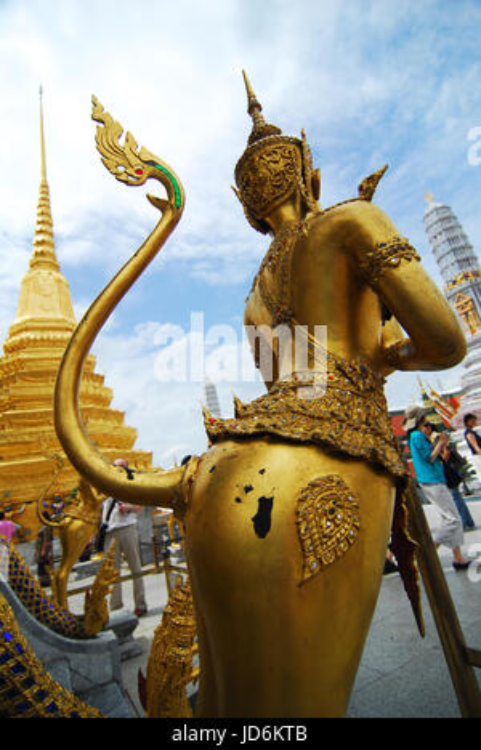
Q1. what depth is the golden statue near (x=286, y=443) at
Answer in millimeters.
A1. 1302 millimeters

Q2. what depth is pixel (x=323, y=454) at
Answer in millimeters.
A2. 1307 millimeters

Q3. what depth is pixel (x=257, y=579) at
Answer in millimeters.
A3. 1161 millimeters

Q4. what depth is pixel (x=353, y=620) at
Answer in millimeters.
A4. 1215 millimeters

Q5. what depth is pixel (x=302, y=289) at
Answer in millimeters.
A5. 1659 millimeters

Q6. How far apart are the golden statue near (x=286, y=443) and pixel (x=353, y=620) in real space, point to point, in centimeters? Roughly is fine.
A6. 45 centimeters

